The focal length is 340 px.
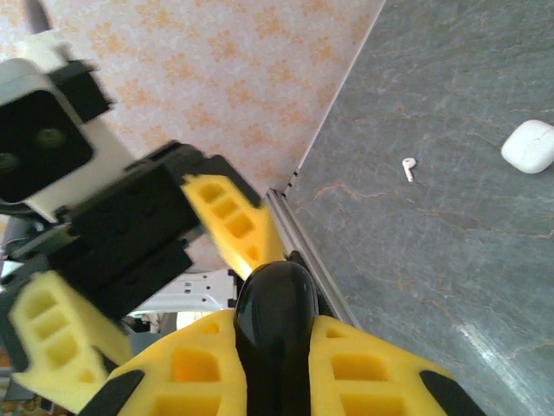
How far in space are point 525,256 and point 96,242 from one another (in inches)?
13.97

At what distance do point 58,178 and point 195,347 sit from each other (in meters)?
0.111

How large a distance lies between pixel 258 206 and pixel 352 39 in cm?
65.5

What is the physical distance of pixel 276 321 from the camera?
7.9 cm

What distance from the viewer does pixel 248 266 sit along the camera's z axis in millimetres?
137

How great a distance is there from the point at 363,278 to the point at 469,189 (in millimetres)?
191

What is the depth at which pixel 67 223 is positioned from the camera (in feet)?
0.518

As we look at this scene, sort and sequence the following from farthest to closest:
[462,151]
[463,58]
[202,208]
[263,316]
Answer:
[463,58]
[462,151]
[202,208]
[263,316]

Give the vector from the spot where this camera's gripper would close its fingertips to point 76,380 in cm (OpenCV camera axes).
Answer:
(-6.9, 2.4, 1.9)

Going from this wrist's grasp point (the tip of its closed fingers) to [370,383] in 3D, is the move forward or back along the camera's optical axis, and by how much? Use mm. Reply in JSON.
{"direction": "back", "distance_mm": 34}

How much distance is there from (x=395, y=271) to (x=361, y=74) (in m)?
0.355

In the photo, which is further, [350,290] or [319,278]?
[319,278]

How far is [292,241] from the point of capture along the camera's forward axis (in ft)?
2.244

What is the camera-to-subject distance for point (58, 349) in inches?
4.76

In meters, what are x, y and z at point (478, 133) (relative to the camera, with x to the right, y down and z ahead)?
(0.225, -0.082, 0.382)

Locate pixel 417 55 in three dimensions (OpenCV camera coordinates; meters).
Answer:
(0.200, -0.218, 0.491)

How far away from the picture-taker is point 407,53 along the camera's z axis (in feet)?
1.674

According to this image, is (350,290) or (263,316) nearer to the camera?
(263,316)

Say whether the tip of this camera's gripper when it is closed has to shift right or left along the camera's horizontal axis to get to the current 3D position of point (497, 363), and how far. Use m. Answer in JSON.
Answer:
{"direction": "right", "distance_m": 0.204}

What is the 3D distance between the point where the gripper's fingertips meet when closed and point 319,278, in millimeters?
500

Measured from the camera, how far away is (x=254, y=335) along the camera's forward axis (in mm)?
78

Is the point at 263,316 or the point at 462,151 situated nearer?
the point at 263,316

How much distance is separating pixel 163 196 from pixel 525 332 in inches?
13.01

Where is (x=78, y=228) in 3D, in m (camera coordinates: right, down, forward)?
(-0.095, 0.011, 0.157)

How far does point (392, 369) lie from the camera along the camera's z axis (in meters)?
0.065

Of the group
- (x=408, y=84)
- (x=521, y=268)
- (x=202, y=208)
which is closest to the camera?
(x=202, y=208)

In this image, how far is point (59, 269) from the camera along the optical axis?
15.2 centimetres
